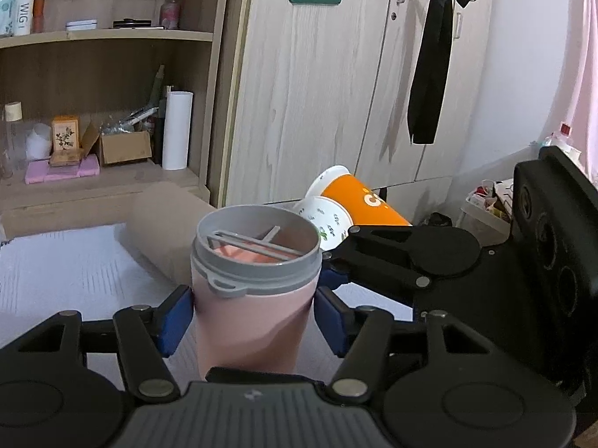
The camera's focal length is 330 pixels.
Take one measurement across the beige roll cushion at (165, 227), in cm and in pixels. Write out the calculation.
True span ~ 7.9 cm
Edges: (153, 266), (179, 186)
Span in the image = sqrt((179 - 153)**2 + (266 - 186)**2) = 84 px
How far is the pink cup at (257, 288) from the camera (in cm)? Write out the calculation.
True span ~ 5.3 cm
Edges: (193, 291), (316, 287)
Span in the image = sqrt((316 - 193)**2 + (291 - 287)**2) = 123 px
Distance = focal length * true span / span in the image = 330 * 5.3 / 123 = 14.2 cm
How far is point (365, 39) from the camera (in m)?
0.669
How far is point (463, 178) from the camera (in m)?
1.242
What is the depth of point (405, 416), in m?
0.047
